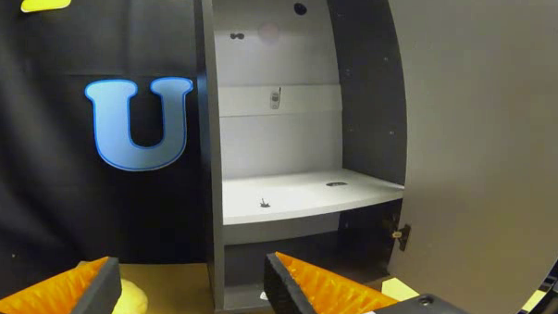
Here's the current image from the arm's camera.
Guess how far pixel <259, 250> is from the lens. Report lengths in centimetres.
70.1 cm
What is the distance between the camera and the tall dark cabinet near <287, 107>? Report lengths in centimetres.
73.0 cm
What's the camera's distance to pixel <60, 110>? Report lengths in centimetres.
66.9 cm
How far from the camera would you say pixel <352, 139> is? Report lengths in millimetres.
745 mm
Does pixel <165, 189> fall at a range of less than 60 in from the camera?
yep
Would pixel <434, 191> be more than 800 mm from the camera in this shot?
nope
